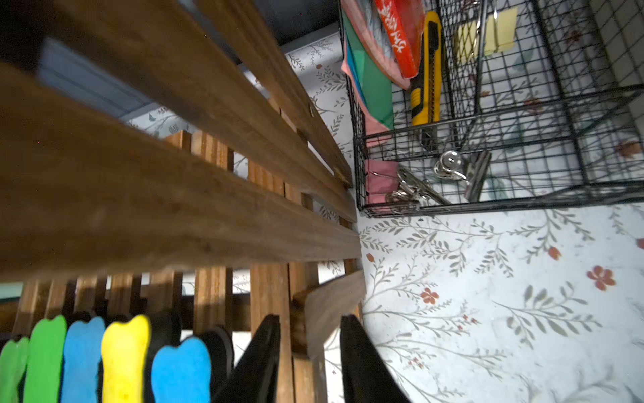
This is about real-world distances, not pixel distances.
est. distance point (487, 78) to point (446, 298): 22 centimetres.
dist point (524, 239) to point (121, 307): 33 centimetres.
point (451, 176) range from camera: 23 centimetres.
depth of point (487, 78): 24 centimetres.
